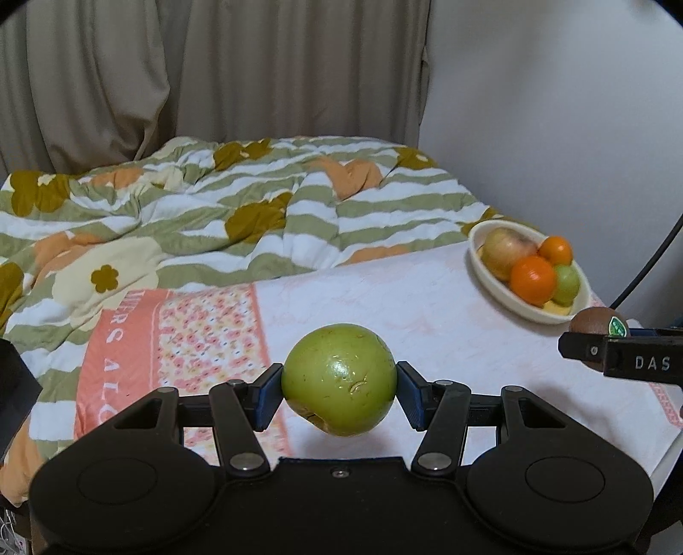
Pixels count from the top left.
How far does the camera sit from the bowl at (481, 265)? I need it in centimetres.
Depth: 35.3 centimetres.
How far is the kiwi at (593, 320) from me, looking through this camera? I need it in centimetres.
I'd estimate 16.9 centimetres.
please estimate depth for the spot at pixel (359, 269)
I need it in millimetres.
Roughly 381 millimetres from the viewpoint.
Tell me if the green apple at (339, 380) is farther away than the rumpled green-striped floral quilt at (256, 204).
No
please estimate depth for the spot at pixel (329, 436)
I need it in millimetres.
Looks like 236 millimetres.
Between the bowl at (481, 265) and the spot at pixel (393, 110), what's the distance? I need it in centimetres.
approx 129.3 centimetres
